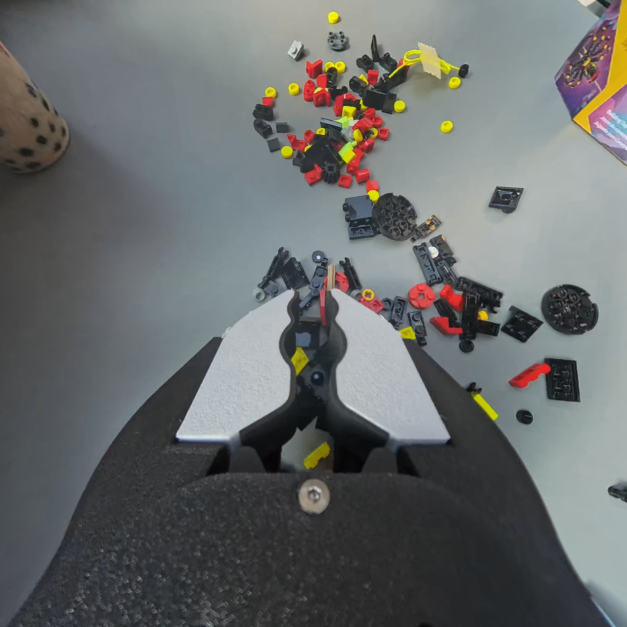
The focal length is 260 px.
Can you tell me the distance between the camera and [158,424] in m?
0.065

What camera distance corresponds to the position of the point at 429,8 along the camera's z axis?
0.219 metres

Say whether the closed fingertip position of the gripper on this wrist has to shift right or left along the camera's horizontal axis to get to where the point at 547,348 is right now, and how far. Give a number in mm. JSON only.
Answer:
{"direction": "right", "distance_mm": 146}

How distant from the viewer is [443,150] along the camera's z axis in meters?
0.191

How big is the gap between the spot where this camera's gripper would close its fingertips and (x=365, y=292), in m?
0.041

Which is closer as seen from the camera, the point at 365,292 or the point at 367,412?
the point at 367,412

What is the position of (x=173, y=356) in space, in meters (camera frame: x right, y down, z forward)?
(-0.085, 0.026, 0.160)

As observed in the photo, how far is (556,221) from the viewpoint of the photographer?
18.1cm

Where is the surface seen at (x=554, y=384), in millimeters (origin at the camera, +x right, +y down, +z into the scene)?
(143, 42, 156)

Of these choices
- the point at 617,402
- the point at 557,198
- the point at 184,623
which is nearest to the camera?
the point at 184,623

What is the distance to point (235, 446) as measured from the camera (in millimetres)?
62

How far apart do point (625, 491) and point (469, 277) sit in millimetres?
142

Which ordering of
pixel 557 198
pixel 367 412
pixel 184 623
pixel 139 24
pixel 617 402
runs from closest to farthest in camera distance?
pixel 184 623 < pixel 367 412 < pixel 617 402 < pixel 557 198 < pixel 139 24

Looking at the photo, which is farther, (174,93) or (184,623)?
(174,93)

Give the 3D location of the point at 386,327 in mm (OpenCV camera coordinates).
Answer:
(28, 5, 100)

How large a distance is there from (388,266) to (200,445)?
0.488ft

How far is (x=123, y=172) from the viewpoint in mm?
185

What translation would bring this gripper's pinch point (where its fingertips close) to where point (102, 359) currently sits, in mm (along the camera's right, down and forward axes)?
(-127, 38, 15)

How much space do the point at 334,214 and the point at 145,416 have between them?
0.519ft

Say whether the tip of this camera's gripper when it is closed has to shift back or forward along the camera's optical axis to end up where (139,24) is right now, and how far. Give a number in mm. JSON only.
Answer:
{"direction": "forward", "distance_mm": 69}

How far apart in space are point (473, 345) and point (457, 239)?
0.071 metres

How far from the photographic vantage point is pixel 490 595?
3.9cm

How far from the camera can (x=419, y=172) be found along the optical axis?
188mm

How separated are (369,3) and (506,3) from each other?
0.377 feet

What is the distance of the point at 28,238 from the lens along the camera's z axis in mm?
174

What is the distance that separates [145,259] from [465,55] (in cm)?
28.9

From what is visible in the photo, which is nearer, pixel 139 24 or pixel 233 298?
pixel 233 298
